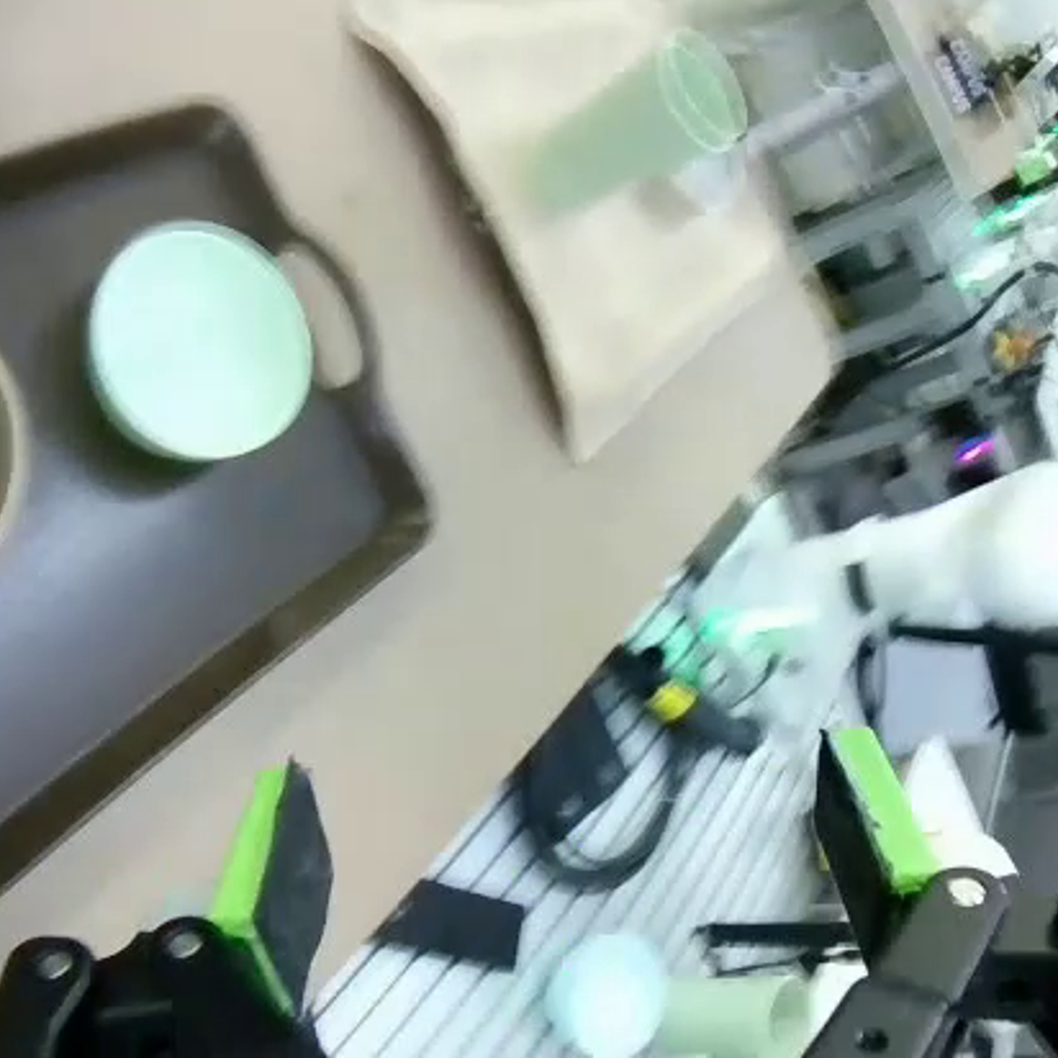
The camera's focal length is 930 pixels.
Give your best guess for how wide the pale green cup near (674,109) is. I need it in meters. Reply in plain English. From the image, the width of the pale green cup near (674,109) is estimated at 0.075 m.
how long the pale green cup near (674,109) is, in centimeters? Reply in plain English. Along its longest axis, the pale green cup near (674,109) measures 17.5 cm.
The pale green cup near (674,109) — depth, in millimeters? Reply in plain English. The z-distance from the camera to the pale green cup near (674,109) is 587 mm.
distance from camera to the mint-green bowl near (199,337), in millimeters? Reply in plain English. The depth of the mint-green bowl near (199,337) is 400 mm.
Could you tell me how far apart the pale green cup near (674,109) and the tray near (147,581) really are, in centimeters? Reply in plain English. In the real scene, the pale green cup near (674,109) and the tray near (147,581) are separated by 43.0 cm, point to point.
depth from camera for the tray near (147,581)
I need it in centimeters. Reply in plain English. Measured from the camera, the tray near (147,581) is 40.2 cm away.
